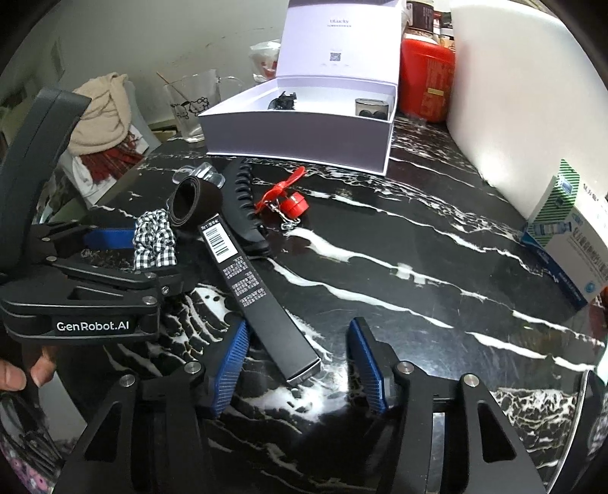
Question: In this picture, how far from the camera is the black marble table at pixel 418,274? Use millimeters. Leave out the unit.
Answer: 146

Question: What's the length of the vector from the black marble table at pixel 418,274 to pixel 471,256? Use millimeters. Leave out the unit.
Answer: 57

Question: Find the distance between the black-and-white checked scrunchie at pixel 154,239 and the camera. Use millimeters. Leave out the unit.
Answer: 152

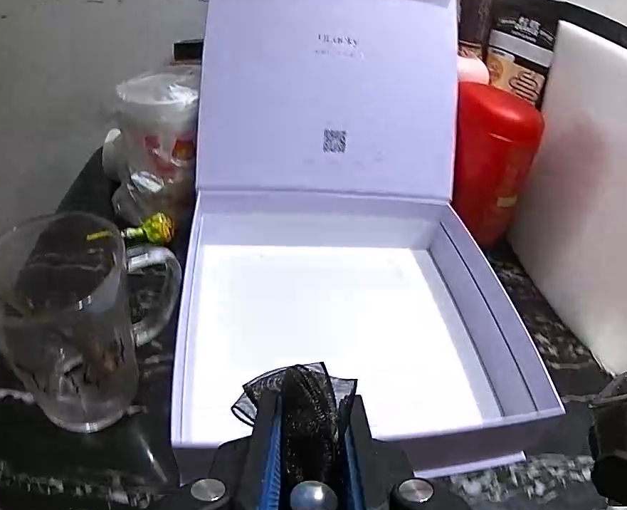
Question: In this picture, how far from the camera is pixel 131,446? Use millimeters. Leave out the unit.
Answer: 230

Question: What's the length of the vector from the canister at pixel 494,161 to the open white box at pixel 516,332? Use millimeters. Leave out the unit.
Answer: 168

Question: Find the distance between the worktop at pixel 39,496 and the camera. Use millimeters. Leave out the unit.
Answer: 190

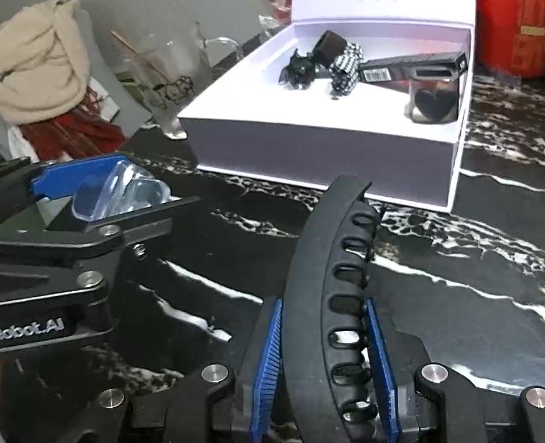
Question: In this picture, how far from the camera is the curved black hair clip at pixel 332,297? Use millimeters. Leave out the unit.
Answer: 115

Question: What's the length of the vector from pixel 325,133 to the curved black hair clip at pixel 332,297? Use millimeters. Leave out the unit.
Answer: 135

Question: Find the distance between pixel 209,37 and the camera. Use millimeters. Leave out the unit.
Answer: 781

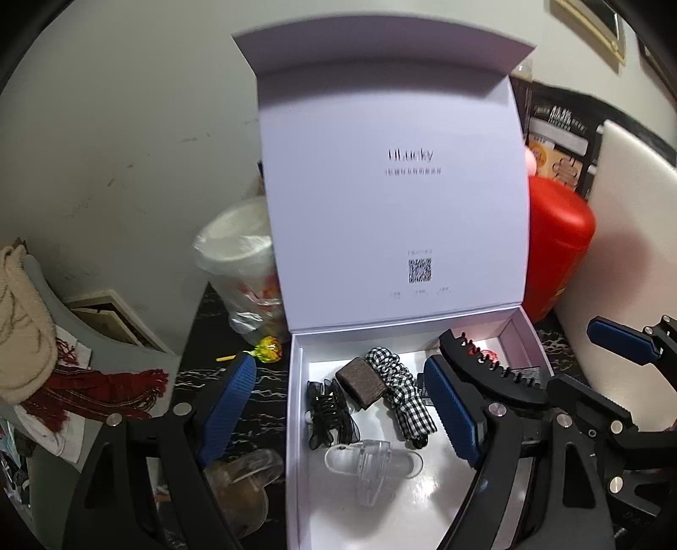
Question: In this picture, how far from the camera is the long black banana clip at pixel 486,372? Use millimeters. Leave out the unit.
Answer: 175

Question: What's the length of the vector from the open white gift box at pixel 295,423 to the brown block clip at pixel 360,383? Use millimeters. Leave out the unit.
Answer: 61

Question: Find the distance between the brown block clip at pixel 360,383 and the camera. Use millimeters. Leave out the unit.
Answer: 201

